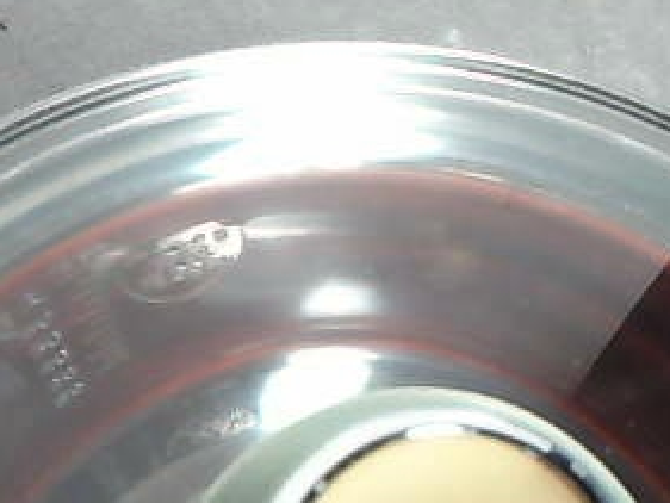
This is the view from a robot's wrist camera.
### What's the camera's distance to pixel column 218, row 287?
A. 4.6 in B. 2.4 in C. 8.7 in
C

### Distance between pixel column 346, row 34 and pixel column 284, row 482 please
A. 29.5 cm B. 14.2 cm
A

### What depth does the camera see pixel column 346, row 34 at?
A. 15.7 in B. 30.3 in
A

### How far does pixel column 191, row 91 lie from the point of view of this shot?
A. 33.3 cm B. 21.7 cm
B

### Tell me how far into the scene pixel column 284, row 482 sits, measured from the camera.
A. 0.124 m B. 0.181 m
A

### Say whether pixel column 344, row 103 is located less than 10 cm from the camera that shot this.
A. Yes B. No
B

